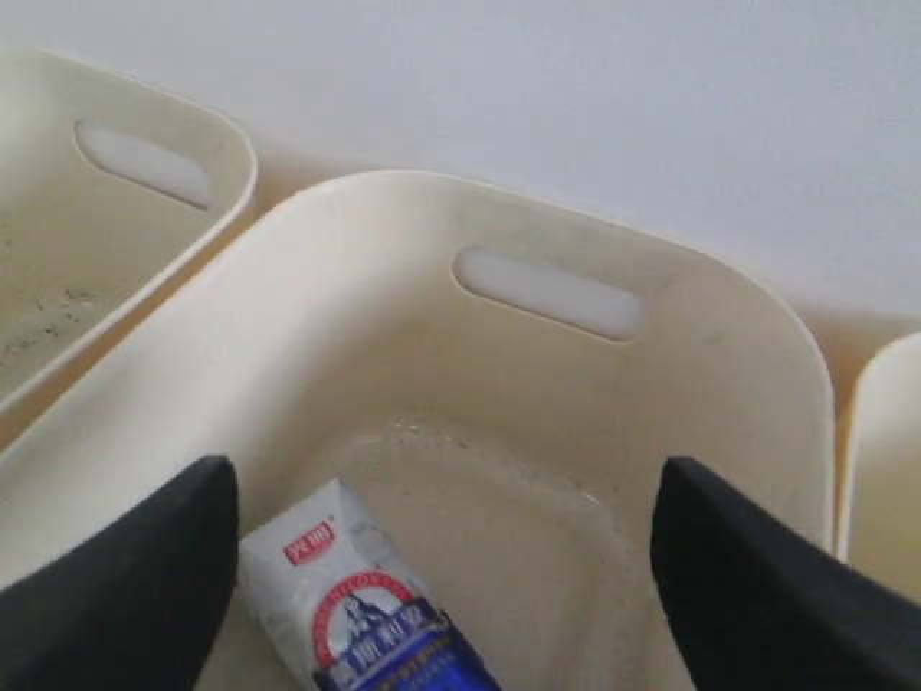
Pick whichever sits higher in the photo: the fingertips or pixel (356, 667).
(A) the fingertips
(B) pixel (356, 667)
(A)
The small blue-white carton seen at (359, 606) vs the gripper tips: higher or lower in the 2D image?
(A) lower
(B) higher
(A)
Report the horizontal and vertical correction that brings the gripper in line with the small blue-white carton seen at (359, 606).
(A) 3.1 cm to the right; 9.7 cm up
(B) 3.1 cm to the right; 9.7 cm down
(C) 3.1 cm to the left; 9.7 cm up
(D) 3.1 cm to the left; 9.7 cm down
(D)
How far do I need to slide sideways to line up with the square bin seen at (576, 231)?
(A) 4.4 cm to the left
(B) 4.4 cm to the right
(B)
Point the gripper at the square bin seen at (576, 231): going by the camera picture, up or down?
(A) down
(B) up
(B)
